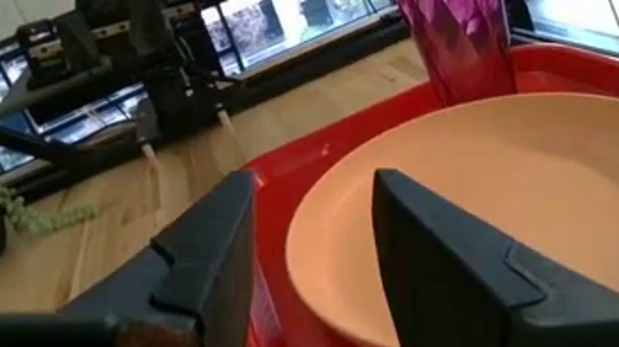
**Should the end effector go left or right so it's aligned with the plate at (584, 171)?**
I'm going with right.

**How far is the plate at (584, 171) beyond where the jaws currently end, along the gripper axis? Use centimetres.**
Estimated 24.4 cm.

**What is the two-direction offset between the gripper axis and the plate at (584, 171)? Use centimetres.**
Move the gripper 20.2 cm right and 12.8 cm down.

